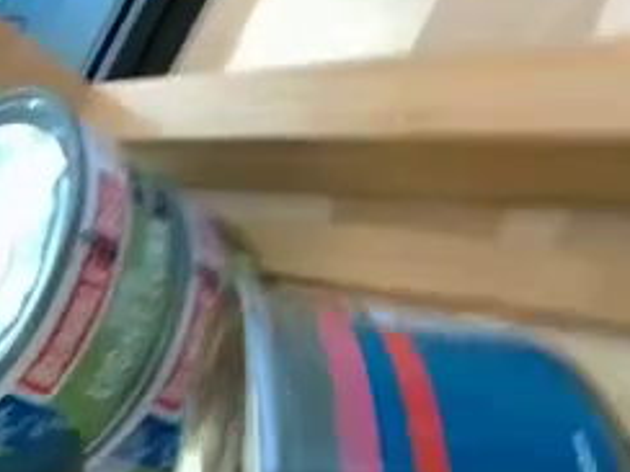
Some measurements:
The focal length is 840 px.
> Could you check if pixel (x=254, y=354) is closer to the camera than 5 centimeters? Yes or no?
no
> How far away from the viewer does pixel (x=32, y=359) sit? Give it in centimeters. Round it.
15 centimeters
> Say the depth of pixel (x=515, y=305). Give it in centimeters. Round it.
17 centimeters
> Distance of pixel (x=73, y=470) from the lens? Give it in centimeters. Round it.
9 centimeters
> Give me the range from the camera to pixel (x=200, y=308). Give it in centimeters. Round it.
17 centimeters
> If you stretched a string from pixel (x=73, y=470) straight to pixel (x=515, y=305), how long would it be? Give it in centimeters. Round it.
10 centimeters
